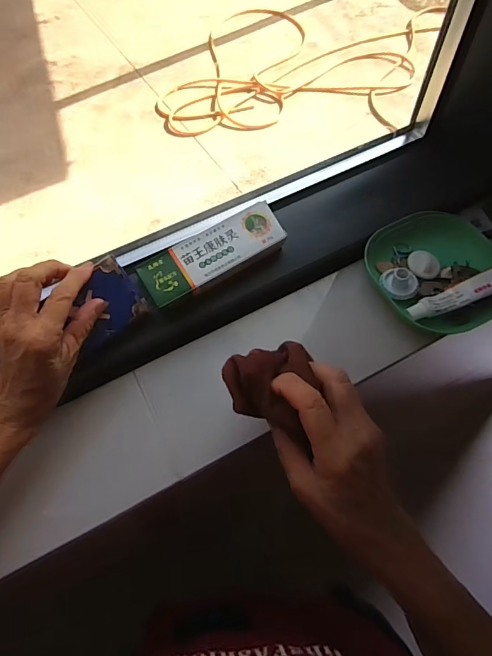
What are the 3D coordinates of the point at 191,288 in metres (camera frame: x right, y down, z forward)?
(-0.051, -0.039, 0.386)

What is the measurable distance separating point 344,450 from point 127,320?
0.673 ft

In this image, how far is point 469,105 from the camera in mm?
434

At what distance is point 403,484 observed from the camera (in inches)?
65.89

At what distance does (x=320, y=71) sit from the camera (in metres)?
2.438

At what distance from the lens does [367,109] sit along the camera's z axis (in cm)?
228.2

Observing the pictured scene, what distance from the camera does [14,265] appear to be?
194.3 cm

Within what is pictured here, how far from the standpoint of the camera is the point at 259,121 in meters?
2.351

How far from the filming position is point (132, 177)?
2158mm

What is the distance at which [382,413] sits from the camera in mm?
1707

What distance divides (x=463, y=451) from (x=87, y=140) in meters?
2.313

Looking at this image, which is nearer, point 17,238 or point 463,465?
point 463,465

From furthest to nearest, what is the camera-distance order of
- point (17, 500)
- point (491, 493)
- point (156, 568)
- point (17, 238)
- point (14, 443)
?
point (17, 238)
point (491, 493)
point (156, 568)
point (17, 500)
point (14, 443)

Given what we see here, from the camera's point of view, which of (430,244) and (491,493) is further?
(491,493)

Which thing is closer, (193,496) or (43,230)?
(193,496)

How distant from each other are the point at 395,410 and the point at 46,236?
1736mm

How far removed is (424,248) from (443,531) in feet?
4.754

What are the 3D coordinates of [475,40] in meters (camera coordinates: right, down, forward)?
(0.212, -0.271, 0.388)

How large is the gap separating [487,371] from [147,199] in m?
1.609

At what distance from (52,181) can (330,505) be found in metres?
2.354

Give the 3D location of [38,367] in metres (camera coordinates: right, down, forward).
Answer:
(-0.155, 0.027, 0.315)

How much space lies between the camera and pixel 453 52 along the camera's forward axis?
1.310 ft

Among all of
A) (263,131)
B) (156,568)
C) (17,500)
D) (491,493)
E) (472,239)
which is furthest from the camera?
(263,131)
